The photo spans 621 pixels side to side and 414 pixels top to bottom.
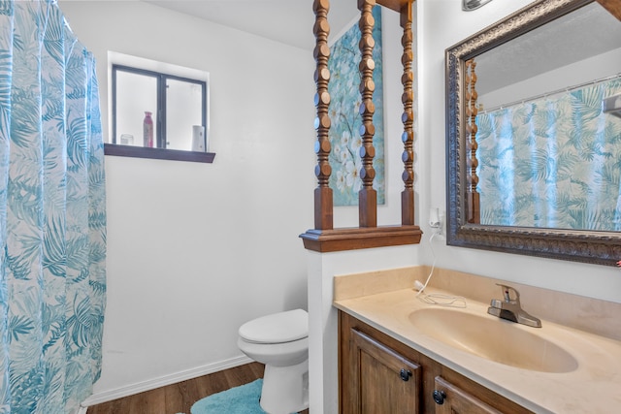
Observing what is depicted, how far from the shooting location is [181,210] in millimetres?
1929

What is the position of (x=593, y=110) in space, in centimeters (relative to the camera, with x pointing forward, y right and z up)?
(84, 82, 28)

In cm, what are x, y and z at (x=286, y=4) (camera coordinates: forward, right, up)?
(183, -15, 129)

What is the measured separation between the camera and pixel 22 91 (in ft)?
2.79

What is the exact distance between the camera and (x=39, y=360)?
88 centimetres

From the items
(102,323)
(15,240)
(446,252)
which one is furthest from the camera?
(102,323)

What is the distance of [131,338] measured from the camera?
1777mm

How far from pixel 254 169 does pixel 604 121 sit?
1.84m

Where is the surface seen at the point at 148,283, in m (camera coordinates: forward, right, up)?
(1.83, -1.03, -0.49)

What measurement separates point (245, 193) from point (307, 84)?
1.04 metres

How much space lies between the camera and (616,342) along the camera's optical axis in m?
0.75

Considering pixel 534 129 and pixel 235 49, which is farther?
pixel 235 49

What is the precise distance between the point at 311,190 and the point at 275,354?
1.29 metres

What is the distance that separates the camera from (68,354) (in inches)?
48.3

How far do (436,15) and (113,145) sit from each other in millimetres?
1852

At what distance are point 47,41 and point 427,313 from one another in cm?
169

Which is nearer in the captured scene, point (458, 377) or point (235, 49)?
point (458, 377)

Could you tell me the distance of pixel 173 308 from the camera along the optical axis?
1.89 m

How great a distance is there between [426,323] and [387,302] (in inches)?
5.8

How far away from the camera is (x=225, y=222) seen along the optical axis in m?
2.06

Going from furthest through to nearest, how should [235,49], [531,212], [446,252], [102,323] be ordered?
[235,49]
[102,323]
[446,252]
[531,212]

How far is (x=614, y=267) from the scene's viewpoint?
784mm

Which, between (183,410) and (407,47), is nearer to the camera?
(407,47)
